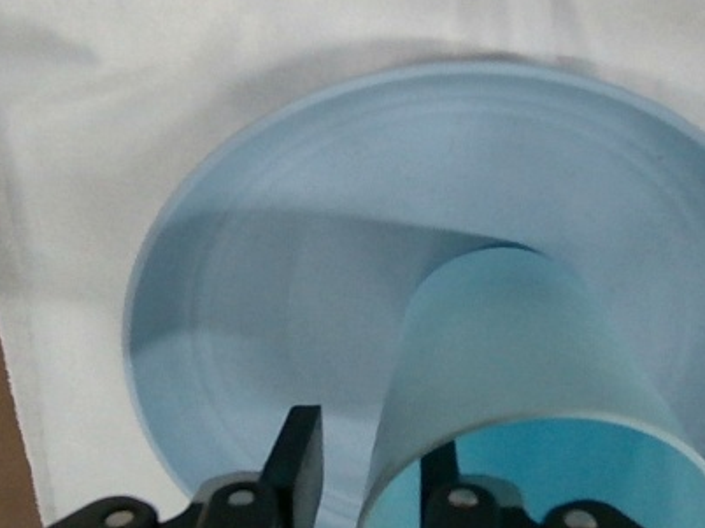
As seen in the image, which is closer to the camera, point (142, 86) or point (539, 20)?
point (539, 20)

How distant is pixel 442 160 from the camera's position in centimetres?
18.1

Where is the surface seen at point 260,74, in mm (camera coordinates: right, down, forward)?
(-24, -50, 178)

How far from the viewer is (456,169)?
182 millimetres

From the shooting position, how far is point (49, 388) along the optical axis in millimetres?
244

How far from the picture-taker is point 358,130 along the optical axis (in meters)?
0.179

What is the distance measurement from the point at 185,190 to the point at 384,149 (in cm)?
5.7

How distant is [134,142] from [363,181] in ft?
0.213

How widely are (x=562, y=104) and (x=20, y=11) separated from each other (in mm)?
141

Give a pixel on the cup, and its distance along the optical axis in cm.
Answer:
[519, 402], 12.5 cm

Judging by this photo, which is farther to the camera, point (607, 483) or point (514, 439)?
point (514, 439)

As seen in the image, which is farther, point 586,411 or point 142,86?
point 142,86

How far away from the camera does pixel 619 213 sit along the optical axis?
0.601 ft

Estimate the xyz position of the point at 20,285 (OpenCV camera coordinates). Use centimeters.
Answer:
(-10.4, 0.6, 22.3)

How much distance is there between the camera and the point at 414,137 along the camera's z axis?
178 mm

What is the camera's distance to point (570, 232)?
188mm

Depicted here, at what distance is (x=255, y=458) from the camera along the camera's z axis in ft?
0.787

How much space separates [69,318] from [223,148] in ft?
0.281
